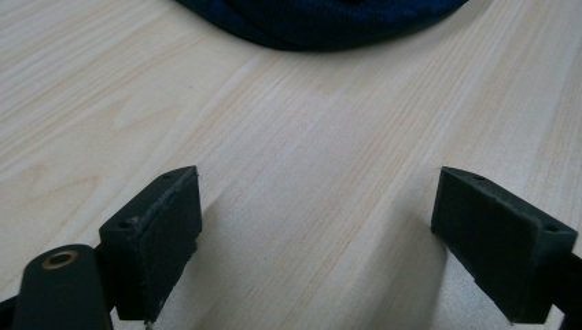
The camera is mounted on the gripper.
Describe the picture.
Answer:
Two black gripper fingers reach in over a light wood-grain surface, with part of a dark blue item at the top edge.
Is the spot at (423,50) nearer the camera than the pale wood-grain table at (330,138) is?
Answer:
no
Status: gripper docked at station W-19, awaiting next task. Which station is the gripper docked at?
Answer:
The gripper is docked at station W-19.
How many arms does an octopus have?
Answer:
Eight arms
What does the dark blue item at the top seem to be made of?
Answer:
Woven or knitted fabric
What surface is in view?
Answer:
It is a flat, pale surface with a wood-grain pattern.
